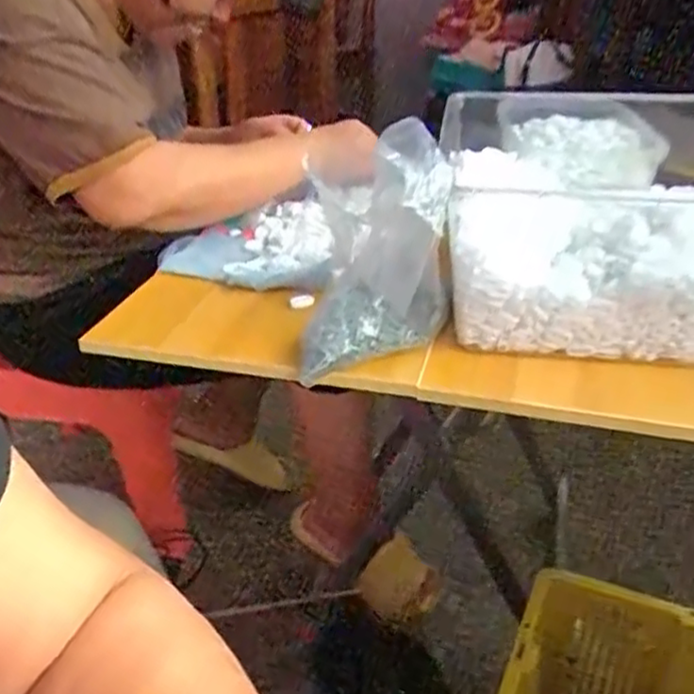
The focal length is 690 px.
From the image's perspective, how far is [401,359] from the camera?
535 millimetres

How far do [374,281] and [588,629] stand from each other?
437 millimetres

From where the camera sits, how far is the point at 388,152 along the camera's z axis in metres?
0.504

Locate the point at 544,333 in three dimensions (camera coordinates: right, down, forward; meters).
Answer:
(0.151, -0.010, 0.526)

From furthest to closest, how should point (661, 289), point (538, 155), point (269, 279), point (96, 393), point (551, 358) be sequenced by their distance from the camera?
point (96, 393) → point (538, 155) → point (269, 279) → point (551, 358) → point (661, 289)

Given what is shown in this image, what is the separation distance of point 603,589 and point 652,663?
8.4 cm

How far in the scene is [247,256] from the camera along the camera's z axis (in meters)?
0.728

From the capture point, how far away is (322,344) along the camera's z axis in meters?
0.536

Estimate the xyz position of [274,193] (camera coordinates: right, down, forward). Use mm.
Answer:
(-86, -183, 817)

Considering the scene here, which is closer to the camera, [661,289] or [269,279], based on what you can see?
[661,289]

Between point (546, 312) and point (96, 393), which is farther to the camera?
point (96, 393)

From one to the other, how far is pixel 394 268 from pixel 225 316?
211 millimetres

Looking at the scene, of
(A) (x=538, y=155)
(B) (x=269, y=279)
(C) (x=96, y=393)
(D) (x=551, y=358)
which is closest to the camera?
(D) (x=551, y=358)

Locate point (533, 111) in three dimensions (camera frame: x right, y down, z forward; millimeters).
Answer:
(224, -282, 823)

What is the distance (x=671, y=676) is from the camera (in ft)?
2.250

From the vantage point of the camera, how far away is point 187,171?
775 millimetres

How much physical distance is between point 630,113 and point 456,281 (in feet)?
1.525

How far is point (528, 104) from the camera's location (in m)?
0.823

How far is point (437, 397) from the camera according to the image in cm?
51.6

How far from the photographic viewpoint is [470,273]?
511mm

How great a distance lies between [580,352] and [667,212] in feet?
0.396

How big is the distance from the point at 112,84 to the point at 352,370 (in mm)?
420

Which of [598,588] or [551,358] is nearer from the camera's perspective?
[551,358]
